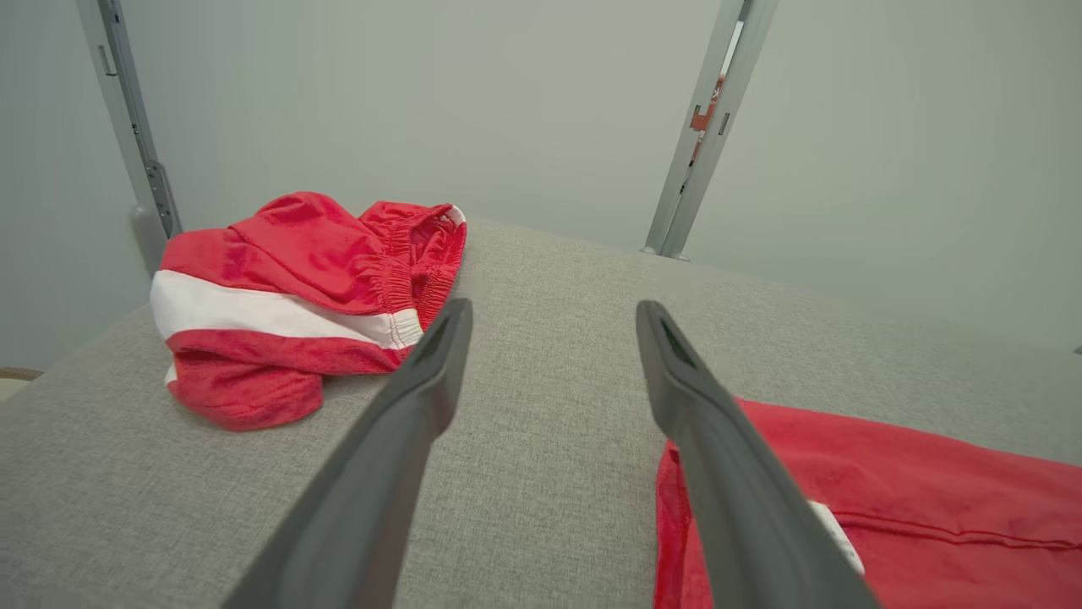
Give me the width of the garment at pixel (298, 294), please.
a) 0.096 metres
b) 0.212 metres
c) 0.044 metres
b)
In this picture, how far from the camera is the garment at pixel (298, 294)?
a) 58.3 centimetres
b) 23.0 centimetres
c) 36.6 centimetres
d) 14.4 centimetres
b)
